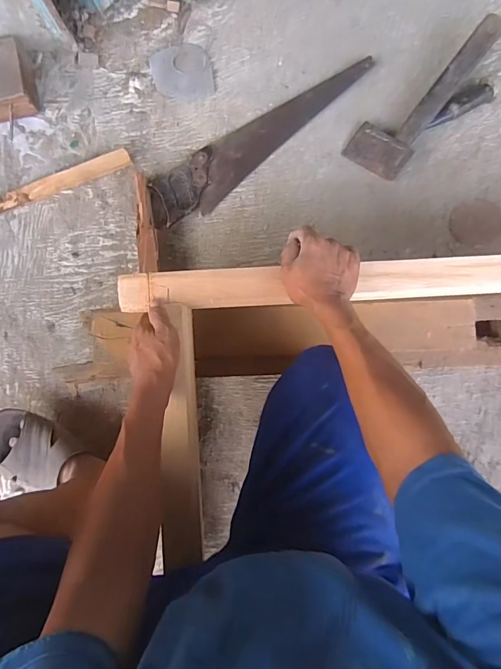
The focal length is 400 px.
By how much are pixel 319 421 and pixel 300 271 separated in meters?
0.196

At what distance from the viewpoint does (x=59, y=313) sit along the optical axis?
76.5 cm

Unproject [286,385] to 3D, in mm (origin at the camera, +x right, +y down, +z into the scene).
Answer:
(48, 67, 585)

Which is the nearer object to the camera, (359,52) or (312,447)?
(312,447)

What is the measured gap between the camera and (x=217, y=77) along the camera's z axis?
735 mm

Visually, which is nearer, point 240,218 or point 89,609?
point 89,609

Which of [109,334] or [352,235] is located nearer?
[109,334]

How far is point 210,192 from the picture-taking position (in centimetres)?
74.2

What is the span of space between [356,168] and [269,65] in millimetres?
265

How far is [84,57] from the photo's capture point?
2.402 feet

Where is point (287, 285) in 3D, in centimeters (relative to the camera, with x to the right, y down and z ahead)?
(4.8, -7.1, 56.0)

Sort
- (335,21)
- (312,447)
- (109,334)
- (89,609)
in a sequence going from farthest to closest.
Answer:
1. (335,21)
2. (109,334)
3. (312,447)
4. (89,609)

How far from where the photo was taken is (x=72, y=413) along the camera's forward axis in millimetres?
777

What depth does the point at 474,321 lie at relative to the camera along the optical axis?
2.342 ft

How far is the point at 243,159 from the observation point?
0.739 metres

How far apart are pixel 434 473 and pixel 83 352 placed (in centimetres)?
63.3

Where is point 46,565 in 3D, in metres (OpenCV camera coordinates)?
(-0.197, 0.218, 0.397)

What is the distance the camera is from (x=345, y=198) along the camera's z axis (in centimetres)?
75.5

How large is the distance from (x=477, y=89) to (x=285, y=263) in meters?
0.528

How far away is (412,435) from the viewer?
39.0 centimetres

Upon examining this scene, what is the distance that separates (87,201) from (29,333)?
284 millimetres

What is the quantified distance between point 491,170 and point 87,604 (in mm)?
900

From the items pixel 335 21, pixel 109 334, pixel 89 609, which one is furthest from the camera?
pixel 335 21
